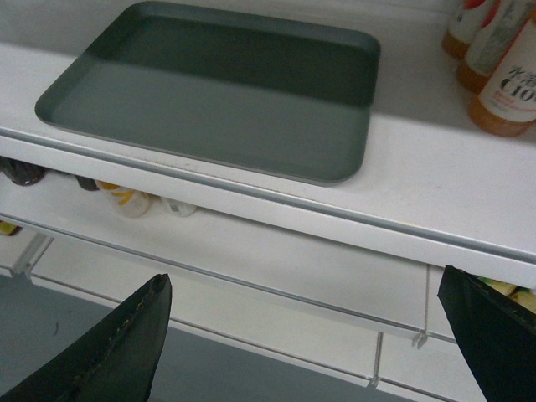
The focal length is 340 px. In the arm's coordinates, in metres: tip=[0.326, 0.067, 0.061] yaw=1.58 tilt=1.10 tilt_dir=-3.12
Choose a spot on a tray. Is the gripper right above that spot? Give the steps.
Tray: pixel (219, 92)
Going straight down, the gripper lands at: (289, 361)
Offset right in the image ≈ -0.079 m
Offset up in the image ≈ 0.280 m
Image right, in the arm's axes = (cos(yaw), sin(yaw)) = (cos(1.58), sin(1.58)) = (-0.009, 1.000)
Image up, in the arm's axes = (-sin(yaw), cos(yaw)) = (-1.000, -0.009)
Move = offset right * image right + offset up * image up = -0.079 * (-0.009, 1.000) + 0.280 * (-1.000, -0.009) = (-0.279, -0.082) m
New position = tip + move = (0.326, 0.067) + (-0.279, -0.082) = (0.047, -0.015) m
Distance to move = sqrt((-0.279)^2 + (-0.082)^2) = 0.291 m
Lined up (within 0.02 m)? 0.291 >= 0.02, so no
